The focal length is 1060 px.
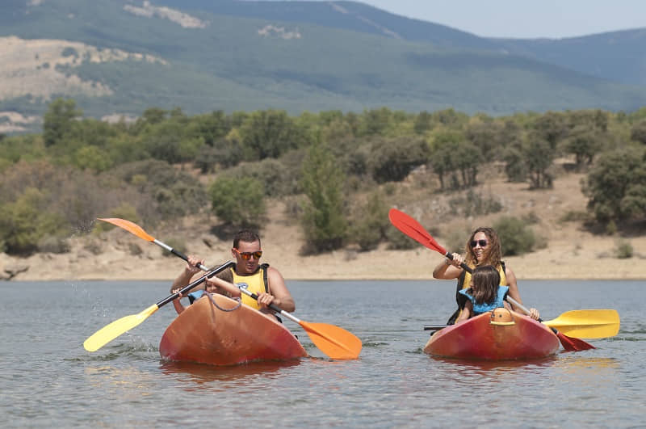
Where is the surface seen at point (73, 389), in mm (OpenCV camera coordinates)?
(-2890, 2033, 12281)

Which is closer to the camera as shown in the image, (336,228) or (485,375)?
(485,375)

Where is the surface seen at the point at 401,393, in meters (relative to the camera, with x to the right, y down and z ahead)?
(0.87, 1.97, 11.63)

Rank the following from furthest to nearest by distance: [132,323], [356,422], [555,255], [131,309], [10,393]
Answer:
[555,255], [131,309], [132,323], [10,393], [356,422]

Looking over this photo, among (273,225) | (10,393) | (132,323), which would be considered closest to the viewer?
(10,393)

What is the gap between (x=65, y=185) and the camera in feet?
211

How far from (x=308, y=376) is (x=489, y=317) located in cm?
241

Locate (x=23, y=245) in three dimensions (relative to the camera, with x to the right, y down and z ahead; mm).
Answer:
(-15754, 1611, 55594)

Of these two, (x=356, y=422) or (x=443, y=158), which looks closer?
(x=356, y=422)

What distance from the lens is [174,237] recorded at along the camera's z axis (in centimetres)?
5425

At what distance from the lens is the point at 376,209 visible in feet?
171

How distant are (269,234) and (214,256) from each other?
175 inches

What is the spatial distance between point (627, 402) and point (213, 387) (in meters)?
4.51

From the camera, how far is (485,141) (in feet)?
241

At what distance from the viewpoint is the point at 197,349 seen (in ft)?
44.2

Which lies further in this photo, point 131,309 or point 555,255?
point 555,255

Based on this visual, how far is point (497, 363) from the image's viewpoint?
13969mm

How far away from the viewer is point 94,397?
38.2 feet

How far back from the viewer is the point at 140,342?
18.2 m

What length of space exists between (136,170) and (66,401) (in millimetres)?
66459

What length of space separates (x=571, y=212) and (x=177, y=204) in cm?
2165

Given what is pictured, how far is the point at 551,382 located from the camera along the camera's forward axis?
40.7ft

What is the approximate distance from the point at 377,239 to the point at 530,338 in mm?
37768
